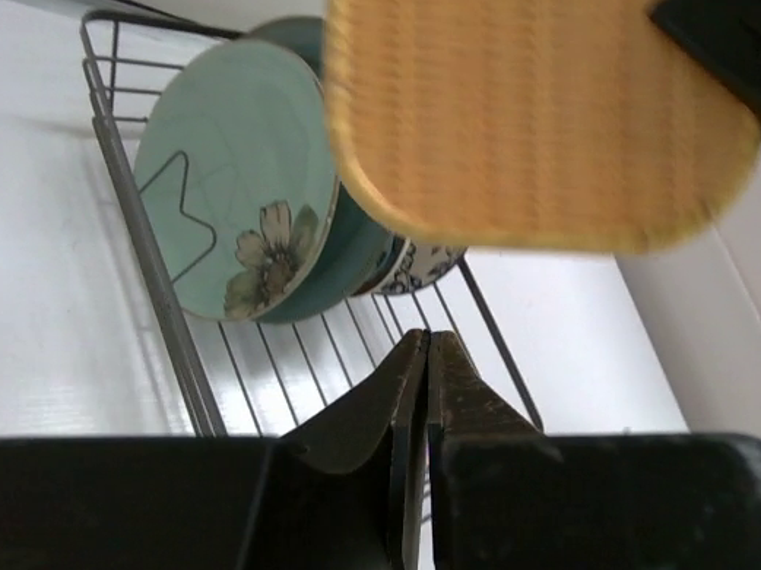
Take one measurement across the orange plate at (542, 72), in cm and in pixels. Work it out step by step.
True span: about 17.1 cm
Edges: (324, 86), (719, 86)
Apparent span = 719 - 324 = 395 px
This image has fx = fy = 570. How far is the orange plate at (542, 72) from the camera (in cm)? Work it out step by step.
Depth = focal length * true span / apparent span = 570 * 17.1 / 395 = 24.7 cm
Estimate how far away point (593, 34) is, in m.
0.253
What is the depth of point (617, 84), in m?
0.254
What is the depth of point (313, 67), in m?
0.399
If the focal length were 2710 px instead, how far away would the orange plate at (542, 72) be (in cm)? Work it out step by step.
Depth = focal length * true span / apparent span = 2710 * 17.1 / 395 = 117.3 cm
